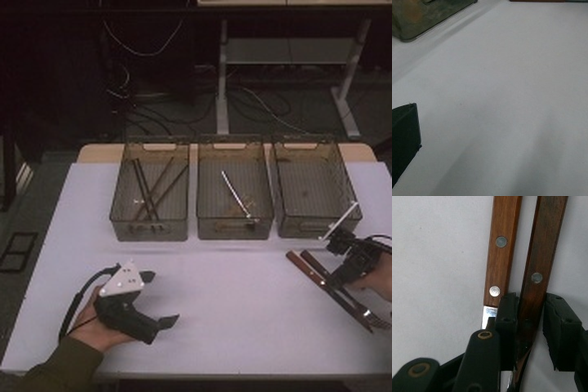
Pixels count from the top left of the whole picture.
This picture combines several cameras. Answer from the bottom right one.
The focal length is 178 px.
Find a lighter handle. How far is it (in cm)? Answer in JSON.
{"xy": [503, 249], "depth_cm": 10.1}
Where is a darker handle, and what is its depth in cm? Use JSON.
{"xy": [544, 249], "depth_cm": 8.2}
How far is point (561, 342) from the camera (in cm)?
6.9
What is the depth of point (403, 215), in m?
0.106
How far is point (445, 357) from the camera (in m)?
0.115
